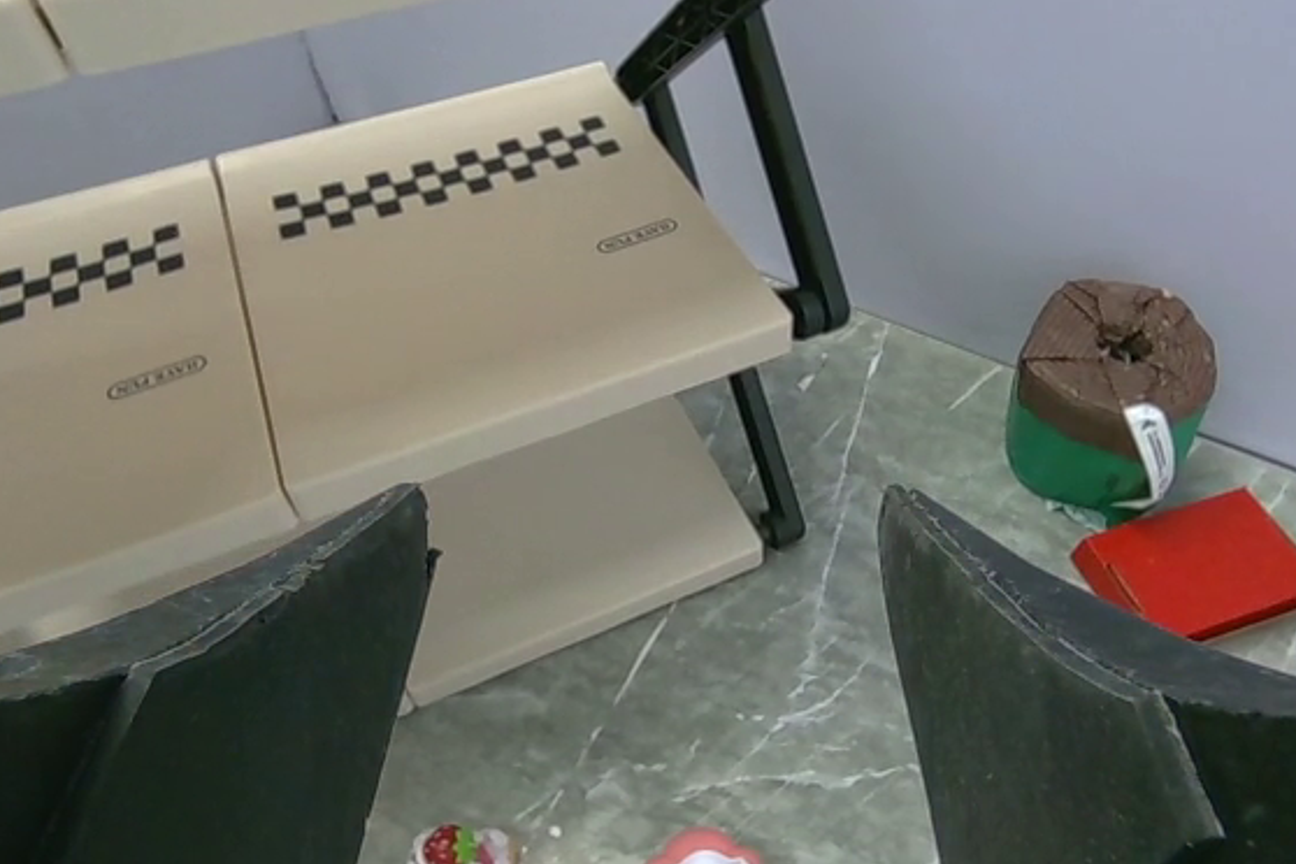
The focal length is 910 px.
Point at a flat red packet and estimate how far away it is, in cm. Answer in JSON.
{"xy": [1201, 563], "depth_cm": 57.1}
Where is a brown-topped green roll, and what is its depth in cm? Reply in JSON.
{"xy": [1113, 400], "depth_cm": 54.6}
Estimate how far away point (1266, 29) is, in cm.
47.2
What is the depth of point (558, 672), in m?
0.552
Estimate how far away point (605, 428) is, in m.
0.638
